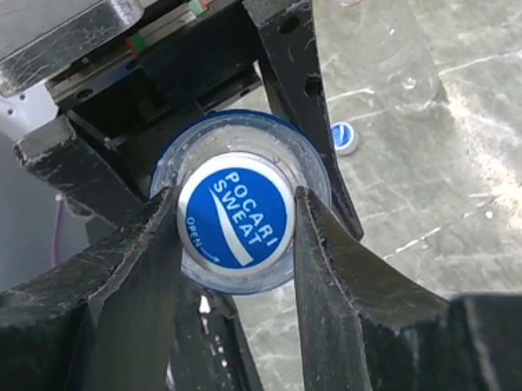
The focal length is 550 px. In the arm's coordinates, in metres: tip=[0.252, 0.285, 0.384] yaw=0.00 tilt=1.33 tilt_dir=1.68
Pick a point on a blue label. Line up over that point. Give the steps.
Blue label: pixel (235, 216)
Spot straight below the gripper: (447, 322)
Offset right in the image ≈ 0.008 m, ignoring height (the point only appears left of the landing spot because of the viewpoint)
Offset up in the image ≈ -0.008 m, ignoring height (the point only appears above the landing spot because of the viewpoint)
Image right, in the arm's axes = (cos(yaw), sin(yaw)) = (cos(0.00), sin(0.00)) = (1.000, 0.000)
Image up, in the arm's axes = (-sin(yaw), cos(yaw)) = (0.000, 1.000)
Move = offset right × image right + offset up × image up = 0.008 × (1.000, 0.000) + (-0.008) × (0.000, 1.000) = (0.008, -0.008) m
Goal = tip + move = (0.252, 0.285) + (0.008, -0.008) = (0.260, 0.277) m
Distance to move = √(0.008² + (-0.008)²) = 0.011 m
Lined up before moving (within 0.02 m)? 0.011 < 0.02, so yes
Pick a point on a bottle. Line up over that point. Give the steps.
Bottle: pixel (385, 39)
Spot straight below the gripper: (447, 322)
Offset right in the image ≈ 0.004 m
Offset up in the image ≈ 0.192 m
Image right, in the arm's axes = (cos(yaw), sin(yaw)) = (cos(0.00), sin(0.00)) = (1.000, 0.000)
Image up, in the arm's axes = (-sin(yaw), cos(yaw)) = (0.000, 1.000)
Move = offset right × image right + offset up × image up = 0.004 × (1.000, 0.000) + 0.192 × (0.000, 1.000) = (0.004, 0.192) m
Goal = tip + move = (0.252, 0.285) + (0.004, 0.192) = (0.256, 0.477) m
Distance to move = √(0.004² + 0.192²) = 0.192 m
Lined up before moving (within 0.02 m)? 0.192 ≥ 0.02, so no
